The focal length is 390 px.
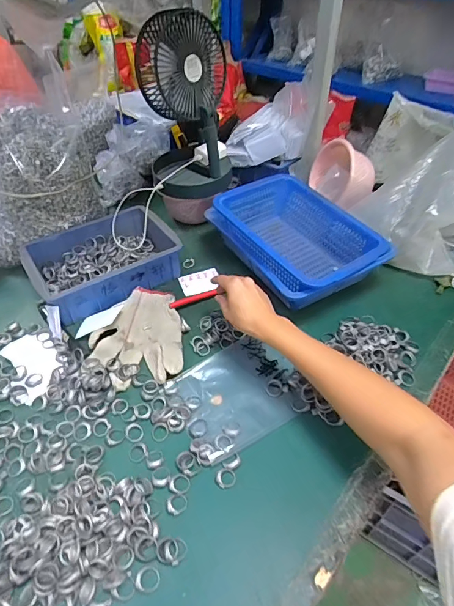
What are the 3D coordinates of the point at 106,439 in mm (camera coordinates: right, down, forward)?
(-153, 173, 491)

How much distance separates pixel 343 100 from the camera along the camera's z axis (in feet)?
7.915

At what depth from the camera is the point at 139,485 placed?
17.50 inches

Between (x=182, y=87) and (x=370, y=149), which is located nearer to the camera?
(x=182, y=87)

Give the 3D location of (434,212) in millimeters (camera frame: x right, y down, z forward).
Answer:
(366, -159, 683)

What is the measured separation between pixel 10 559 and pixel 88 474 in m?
0.103

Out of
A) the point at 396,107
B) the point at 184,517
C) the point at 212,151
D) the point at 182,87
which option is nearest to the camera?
the point at 184,517

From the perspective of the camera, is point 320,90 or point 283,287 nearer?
point 283,287

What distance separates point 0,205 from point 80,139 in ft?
0.620

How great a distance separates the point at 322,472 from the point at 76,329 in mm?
427

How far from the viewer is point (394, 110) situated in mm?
2036

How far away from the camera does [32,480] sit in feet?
1.503

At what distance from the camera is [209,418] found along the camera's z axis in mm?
508

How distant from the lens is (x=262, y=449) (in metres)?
0.479

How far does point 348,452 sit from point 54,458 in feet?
1.179

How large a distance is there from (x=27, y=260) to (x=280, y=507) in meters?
0.550

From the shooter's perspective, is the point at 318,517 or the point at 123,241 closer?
the point at 318,517

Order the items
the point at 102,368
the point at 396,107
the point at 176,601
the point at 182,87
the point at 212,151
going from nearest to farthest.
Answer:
1. the point at 176,601
2. the point at 102,368
3. the point at 182,87
4. the point at 212,151
5. the point at 396,107

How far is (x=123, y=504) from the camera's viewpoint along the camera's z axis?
0.429m

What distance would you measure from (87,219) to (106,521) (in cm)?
56.4

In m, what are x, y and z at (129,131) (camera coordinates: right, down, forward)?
(-0.235, -0.413, 0.936)

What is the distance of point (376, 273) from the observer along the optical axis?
706 millimetres

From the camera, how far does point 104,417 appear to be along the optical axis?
1.683ft
